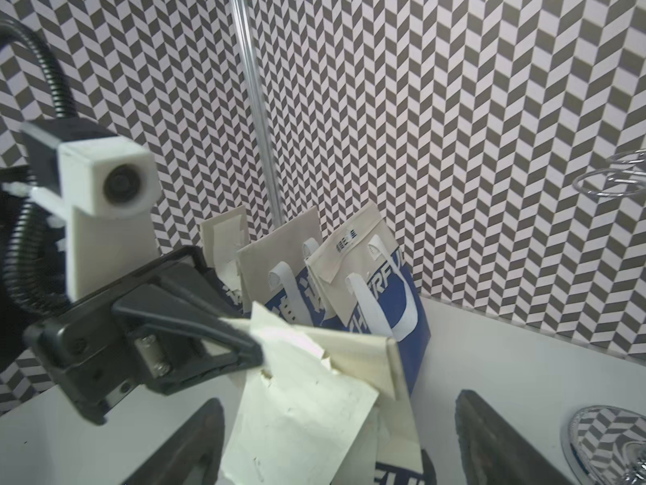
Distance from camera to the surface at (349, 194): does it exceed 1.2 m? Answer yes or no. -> No.
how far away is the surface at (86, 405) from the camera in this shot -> Approximately 0.147 m.
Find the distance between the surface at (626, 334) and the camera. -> Approximately 0.450 m.
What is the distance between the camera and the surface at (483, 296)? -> Approximately 0.575 m.
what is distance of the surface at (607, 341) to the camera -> Approximately 0.469 m.
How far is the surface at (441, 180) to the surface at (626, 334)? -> Approximately 0.379 m.
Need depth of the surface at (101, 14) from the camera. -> Approximately 0.508 m.
